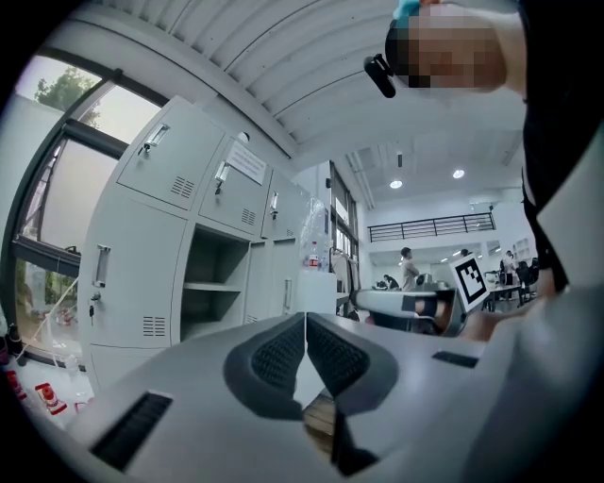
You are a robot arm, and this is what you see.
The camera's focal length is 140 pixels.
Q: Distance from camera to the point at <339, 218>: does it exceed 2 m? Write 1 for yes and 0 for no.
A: 1
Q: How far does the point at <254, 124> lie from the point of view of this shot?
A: approx. 1.27 m
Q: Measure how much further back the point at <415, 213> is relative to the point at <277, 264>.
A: approx. 4.65 m
